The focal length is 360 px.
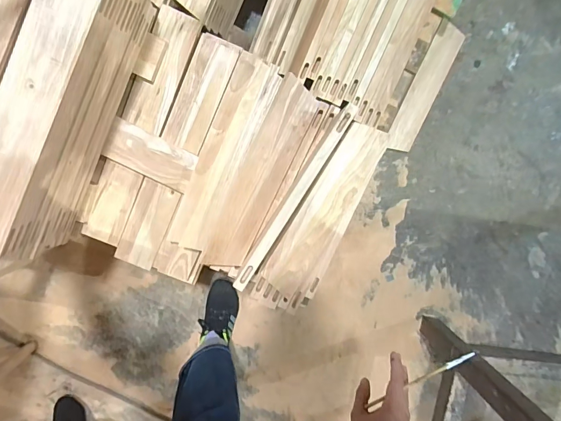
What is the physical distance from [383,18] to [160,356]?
3.602 ft

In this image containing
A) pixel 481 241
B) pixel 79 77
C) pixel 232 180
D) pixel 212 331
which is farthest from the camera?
pixel 481 241

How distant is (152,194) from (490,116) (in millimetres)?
983

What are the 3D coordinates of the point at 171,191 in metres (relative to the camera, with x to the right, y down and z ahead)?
(-0.220, -0.037, 0.731)

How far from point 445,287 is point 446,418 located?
0.36 meters

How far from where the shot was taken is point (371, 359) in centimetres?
112.4

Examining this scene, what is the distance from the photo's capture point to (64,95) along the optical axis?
0.50 m

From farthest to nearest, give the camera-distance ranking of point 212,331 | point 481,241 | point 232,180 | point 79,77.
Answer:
1. point 481,241
2. point 212,331
3. point 232,180
4. point 79,77

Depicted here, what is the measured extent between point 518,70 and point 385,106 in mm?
556

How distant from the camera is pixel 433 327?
1124mm

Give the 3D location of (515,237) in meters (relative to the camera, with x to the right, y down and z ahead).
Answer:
(0.733, 0.085, 1.133)

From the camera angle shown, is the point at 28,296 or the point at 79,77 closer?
the point at 79,77

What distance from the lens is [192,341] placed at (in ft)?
3.62

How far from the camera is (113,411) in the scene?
1.13m

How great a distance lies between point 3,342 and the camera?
3.494 ft

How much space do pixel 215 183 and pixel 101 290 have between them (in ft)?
2.04

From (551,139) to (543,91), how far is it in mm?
147

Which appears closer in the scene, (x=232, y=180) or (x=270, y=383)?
(x=232, y=180)

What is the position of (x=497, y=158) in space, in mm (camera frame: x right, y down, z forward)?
(655, -157, 1097)

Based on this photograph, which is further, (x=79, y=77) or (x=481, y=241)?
(x=481, y=241)

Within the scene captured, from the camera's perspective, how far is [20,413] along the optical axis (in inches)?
43.75

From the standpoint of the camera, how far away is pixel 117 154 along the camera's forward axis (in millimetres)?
710

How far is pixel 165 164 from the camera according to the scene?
0.71 meters
